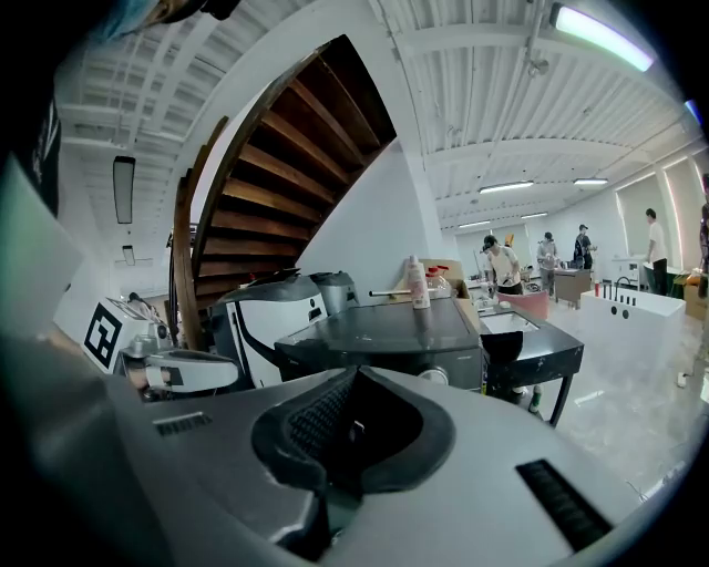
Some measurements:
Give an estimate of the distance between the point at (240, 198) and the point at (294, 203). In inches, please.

23.0 in

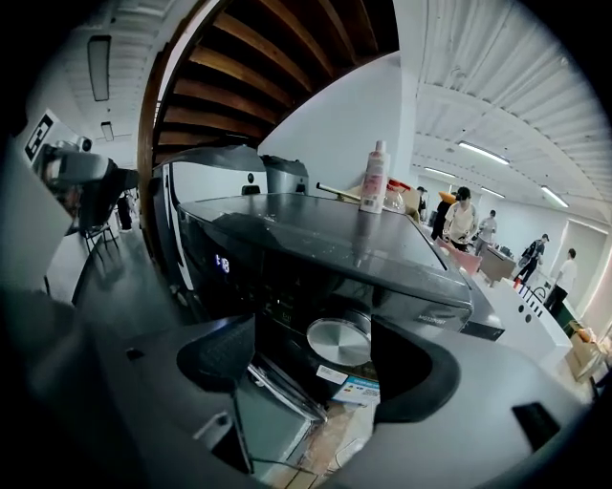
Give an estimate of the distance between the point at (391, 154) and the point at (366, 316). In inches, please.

62.8 in

